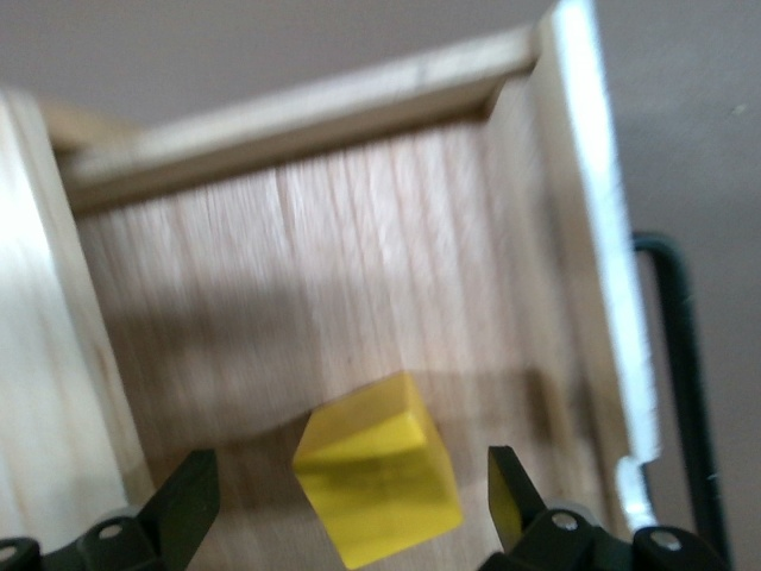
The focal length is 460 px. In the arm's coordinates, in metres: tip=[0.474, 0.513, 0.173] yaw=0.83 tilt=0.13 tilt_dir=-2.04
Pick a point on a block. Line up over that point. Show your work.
Block: at (371, 460)
Spot straight below the gripper: (353, 453)
Gap right in the picture ~ 0.006 m
Gap up in the picture ~ -0.002 m
Picture right, in the arm's axes = (cos(yaw), sin(yaw)) = (cos(0.83), sin(0.83)) = (0.675, 0.738)
Picture up, in the arm's axes = (-sin(yaw), cos(yaw)) = (-0.738, 0.675)
Move = gap right * picture right + gap up * picture up = 0.006 * (0.675, 0.738) + (-0.002) * (-0.738, 0.675) = (0.006, 0.003) m
Goal = tip + move = (0.474, 0.513) + (0.006, 0.003) = (0.480, 0.516) m
Length of the move = sqrt(0.006**2 + 0.003**2) = 0.007 m
Lined up before moving (within 0.02 m)? 0.007 < 0.02, so yes
